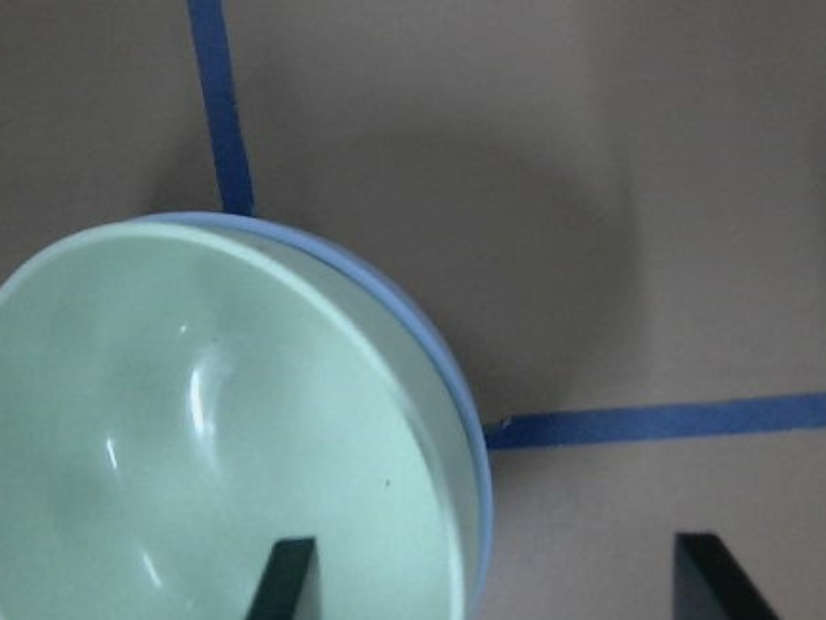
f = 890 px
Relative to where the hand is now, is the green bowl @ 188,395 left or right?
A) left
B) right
A
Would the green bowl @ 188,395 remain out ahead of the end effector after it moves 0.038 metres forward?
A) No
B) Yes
B
